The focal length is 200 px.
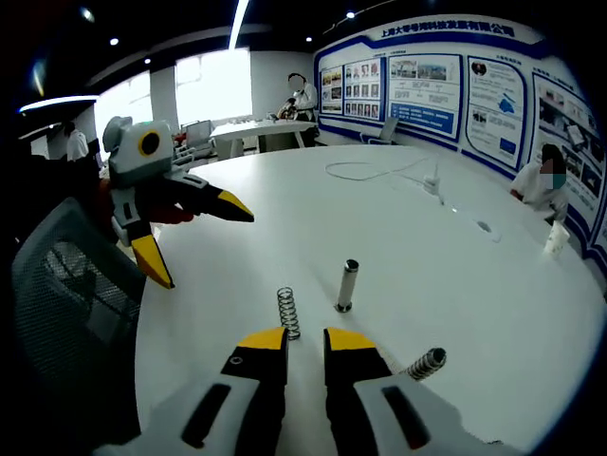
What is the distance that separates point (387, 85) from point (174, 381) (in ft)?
10.698

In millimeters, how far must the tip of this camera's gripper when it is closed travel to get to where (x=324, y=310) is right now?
60

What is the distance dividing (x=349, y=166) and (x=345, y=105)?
3.489 meters

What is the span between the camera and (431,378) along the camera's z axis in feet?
0.368

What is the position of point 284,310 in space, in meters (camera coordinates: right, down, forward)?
(-0.022, 0.072, 0.179)

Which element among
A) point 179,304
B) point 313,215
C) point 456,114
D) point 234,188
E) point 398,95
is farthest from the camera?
point 398,95

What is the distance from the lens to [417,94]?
1732 mm

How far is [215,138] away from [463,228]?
2.133m

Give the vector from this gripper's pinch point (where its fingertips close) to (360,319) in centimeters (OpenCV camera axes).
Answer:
(4.7, 1.9, 4.7)

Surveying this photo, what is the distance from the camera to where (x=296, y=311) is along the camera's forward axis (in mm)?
183

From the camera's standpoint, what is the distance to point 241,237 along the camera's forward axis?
279mm

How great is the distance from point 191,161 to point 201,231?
7.705 feet

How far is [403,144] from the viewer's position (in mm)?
2317

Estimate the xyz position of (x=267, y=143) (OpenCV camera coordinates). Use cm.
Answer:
(-63.0, -145.0, 291.9)

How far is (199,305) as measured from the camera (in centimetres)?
18.2

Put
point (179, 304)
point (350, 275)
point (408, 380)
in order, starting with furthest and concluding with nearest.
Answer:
point (179, 304), point (350, 275), point (408, 380)

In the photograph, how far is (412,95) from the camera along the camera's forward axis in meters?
1.816

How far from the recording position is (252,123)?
241.5 centimetres

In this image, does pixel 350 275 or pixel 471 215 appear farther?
pixel 471 215

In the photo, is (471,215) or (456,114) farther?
(456,114)

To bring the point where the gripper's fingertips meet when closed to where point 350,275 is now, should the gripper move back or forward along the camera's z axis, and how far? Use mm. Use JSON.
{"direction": "forward", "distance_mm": 27}

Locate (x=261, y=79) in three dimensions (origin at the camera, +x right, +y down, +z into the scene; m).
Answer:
(-1.032, -3.478, 3.390)

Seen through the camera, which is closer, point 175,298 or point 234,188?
point 175,298

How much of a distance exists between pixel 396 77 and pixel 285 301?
3033 millimetres

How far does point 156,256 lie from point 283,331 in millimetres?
113

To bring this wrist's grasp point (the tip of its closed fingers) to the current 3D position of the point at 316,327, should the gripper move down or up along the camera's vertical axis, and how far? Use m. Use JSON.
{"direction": "down", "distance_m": 0.022}

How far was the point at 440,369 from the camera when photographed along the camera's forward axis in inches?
4.60
